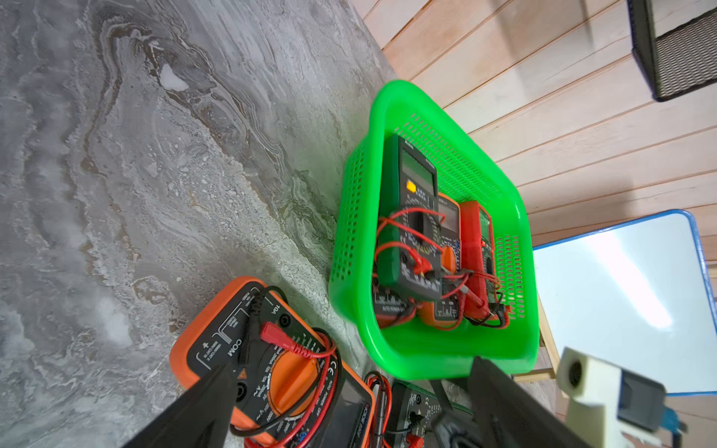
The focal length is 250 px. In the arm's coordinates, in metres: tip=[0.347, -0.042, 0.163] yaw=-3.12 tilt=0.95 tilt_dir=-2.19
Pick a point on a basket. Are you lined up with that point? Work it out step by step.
Basket: pixel (474, 184)
Spot straight below the gripper: (256, 338)
Offset right in the picture ≈ 0.300 m
Offset up in the picture ≈ 0.179 m
Picture right, in the arm's axes = (cos(yaw), sin(yaw)) = (cos(-3.12), sin(-3.12)) = (-1.000, -0.022)
Picture up, in the arm's axes = (-sin(yaw), cos(yaw)) = (0.022, -1.000)
Move = offset right × picture right + offset up × picture up = 0.300 × (-1.000, -0.022) + 0.179 × (0.022, -1.000) = (-0.296, -0.186) m
Goal = tip + move = (0.347, -0.042) + (-0.296, -0.186) = (0.051, -0.228) m
Length of the move = √((-0.296)² + (-0.186)²) = 0.350 m
Lined up (within 0.02 m)? 0.350 ≥ 0.02, so no
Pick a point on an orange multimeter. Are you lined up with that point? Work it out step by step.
Orange multimeter: pixel (277, 375)
Spot straight below the gripper: (256, 338)
Offset right in the picture ≈ 0.018 m
Offset up in the picture ≈ -0.025 m
Picture right, in the arm's axes = (cos(yaw), sin(yaw)) = (cos(-3.12), sin(-3.12)) = (-1.000, -0.022)
Picture up, in the arm's axes = (-sin(yaw), cos(yaw)) = (0.022, -1.000)
Move = offset right × picture right + offset up × picture up = 0.018 × (-1.000, -0.022) + (-0.025) × (0.022, -1.000) = (-0.019, 0.025) m
Goal = tip + move = (0.347, -0.042) + (-0.019, 0.025) = (0.328, -0.017) m
Length of the move = √((-0.019)² + 0.025²) = 0.031 m
Lined up (within 0.02 m)? 0.031 ≥ 0.02, so no
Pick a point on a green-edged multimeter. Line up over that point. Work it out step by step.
Green-edged multimeter: pixel (409, 179)
Spot straight below the gripper: (256, 338)
Offset right in the picture ≈ 0.135 m
Offset up in the picture ≈ 0.136 m
Picture right, in the arm's axes = (cos(yaw), sin(yaw)) = (cos(-3.12), sin(-3.12)) = (-1.000, -0.022)
Picture up, in the arm's axes = (-sin(yaw), cos(yaw)) = (0.022, -1.000)
Move = offset right × picture right + offset up × picture up = 0.135 × (-1.000, -0.022) + 0.136 × (0.022, -1.000) = (-0.132, -0.139) m
Goal = tip + move = (0.347, -0.042) + (-0.132, -0.139) = (0.215, -0.181) m
Length of the move = √((-0.132)² + (-0.139)²) = 0.192 m
Lined up before the move (within 0.02 m)? 0.192 ≥ 0.02, so no
